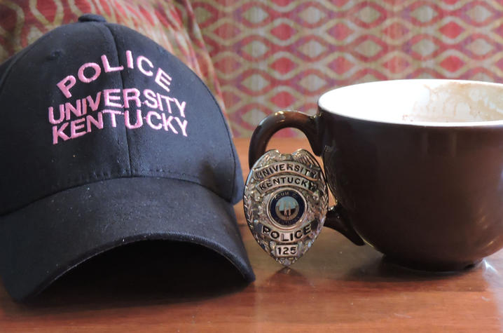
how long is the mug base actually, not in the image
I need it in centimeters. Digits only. 5.7
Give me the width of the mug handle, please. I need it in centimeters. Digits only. 4.7
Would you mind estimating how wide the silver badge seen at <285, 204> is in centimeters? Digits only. 5.2
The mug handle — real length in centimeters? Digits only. 10.0
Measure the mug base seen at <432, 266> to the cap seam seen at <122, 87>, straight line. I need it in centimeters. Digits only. 22.9
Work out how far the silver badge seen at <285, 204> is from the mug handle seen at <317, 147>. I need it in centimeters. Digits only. 4.6
